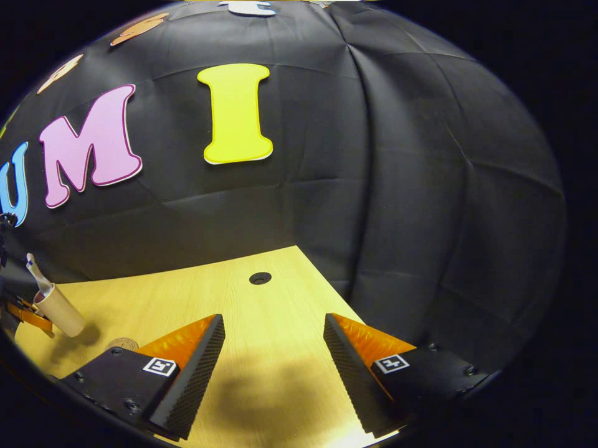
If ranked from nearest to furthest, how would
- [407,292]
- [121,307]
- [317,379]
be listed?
[317,379] → [121,307] → [407,292]

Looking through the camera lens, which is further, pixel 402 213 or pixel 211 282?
pixel 402 213

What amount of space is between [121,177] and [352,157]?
604mm

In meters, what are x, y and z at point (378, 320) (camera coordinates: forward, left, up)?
(0.593, -0.294, -0.371)

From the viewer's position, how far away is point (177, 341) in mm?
84

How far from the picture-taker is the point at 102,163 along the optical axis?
28.7cm

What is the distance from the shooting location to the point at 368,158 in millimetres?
513

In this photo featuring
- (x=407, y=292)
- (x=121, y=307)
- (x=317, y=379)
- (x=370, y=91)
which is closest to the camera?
(x=317, y=379)

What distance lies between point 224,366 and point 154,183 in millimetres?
465

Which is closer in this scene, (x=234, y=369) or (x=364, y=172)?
(x=234, y=369)

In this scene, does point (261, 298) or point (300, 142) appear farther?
point (300, 142)

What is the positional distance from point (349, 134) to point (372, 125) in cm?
7.3

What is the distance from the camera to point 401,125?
41.5cm

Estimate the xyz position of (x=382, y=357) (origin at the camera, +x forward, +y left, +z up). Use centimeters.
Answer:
(7.6, -4.8, -7.7)

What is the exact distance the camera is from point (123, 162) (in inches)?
12.58

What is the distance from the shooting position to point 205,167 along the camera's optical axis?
423mm

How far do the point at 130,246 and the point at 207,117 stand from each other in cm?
44.8

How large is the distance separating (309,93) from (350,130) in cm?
15.6

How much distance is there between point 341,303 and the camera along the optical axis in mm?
352

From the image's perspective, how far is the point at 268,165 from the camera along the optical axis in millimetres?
480

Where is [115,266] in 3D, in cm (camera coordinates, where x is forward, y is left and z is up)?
(41.2, 55.5, -14.8)

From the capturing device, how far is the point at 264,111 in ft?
1.352

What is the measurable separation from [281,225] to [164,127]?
435 millimetres
